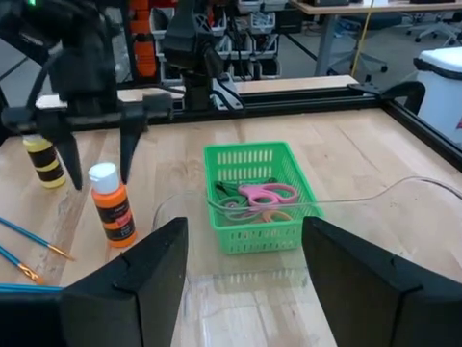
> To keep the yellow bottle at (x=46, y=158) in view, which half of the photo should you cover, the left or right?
right
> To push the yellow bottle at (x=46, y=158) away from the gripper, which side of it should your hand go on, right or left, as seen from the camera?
right
